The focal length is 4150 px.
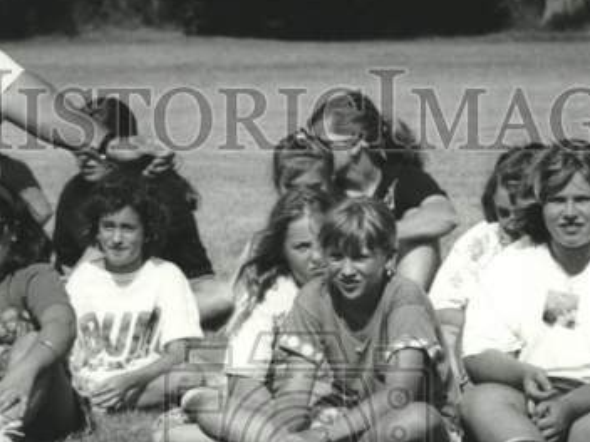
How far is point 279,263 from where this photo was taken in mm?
13710

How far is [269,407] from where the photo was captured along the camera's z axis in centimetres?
1275

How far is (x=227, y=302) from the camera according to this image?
1608 centimetres

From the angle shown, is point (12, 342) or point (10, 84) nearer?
point (10, 84)

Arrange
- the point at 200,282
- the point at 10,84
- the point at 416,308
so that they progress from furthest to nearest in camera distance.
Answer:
the point at 200,282, the point at 416,308, the point at 10,84

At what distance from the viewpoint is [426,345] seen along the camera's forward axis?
12.5 m

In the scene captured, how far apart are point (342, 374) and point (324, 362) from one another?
0.07 metres

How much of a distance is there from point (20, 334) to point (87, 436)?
0.43m

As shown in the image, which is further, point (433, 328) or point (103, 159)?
point (433, 328)

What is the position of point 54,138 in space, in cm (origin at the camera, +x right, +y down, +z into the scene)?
(-56, -19, 966)

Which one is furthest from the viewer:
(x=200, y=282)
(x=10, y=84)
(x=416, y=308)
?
(x=200, y=282)

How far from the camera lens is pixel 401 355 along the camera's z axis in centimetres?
1250

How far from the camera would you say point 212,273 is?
1614 cm

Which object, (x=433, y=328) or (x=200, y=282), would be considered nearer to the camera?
(x=433, y=328)

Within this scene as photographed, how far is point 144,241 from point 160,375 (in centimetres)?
50

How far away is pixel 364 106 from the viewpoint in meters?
14.9

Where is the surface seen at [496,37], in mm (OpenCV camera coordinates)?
(1024, -930, 21038)

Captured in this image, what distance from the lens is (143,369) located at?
48.0 feet

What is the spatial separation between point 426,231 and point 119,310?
1.16 meters

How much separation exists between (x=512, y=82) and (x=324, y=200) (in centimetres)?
629

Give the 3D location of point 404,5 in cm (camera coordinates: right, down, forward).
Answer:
(57, -113, 2170)

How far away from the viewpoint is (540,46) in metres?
21.3

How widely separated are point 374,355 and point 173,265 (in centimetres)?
242
